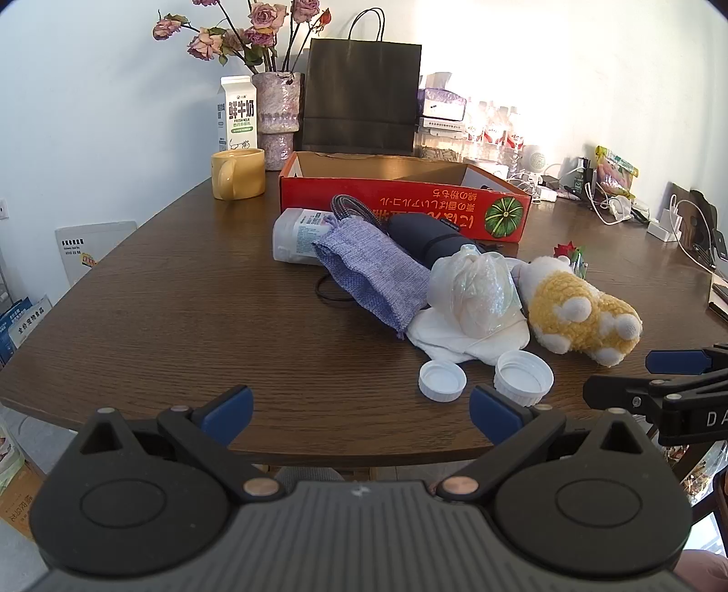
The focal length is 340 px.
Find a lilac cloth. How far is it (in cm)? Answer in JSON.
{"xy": [362, 260], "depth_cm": 23.9}
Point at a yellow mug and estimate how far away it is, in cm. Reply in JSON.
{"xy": [239, 171], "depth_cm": 49.3}
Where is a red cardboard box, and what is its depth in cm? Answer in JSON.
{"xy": [486, 206], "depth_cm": 40.1}
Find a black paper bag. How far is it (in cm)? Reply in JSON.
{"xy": [360, 97], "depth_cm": 65.5}
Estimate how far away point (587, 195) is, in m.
0.761
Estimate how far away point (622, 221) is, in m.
0.708
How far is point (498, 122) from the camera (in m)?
0.755
